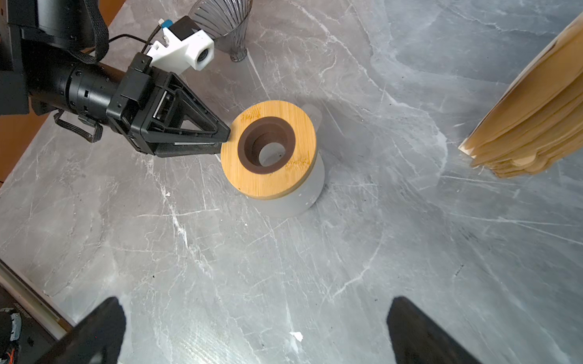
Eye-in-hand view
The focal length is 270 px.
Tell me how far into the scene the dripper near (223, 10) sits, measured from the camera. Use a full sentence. The estimated depth of the dripper near (223, 10) from the camera is 40.4 centimeters.
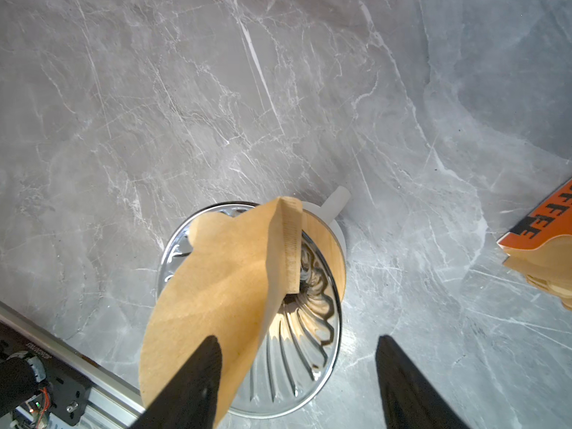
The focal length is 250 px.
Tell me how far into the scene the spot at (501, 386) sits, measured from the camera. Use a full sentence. The estimated depth of the spot at (501, 386) from the camera is 25.0 centimeters.
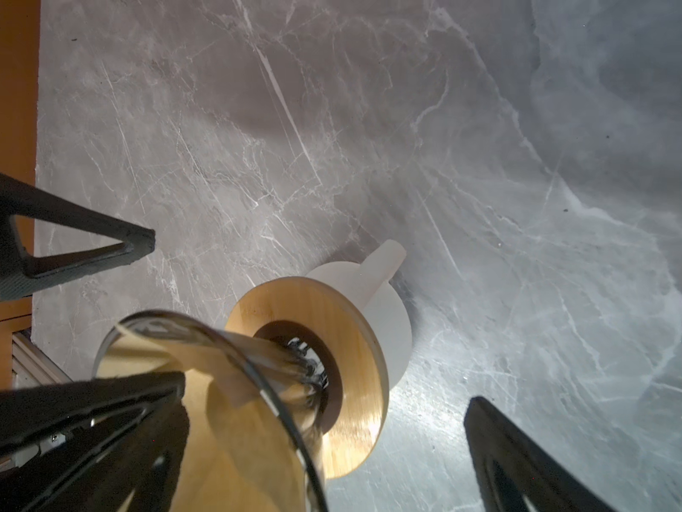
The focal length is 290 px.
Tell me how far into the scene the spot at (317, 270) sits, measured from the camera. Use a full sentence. The estimated depth of the spot at (317, 270) from the camera is 23.4 centimeters.
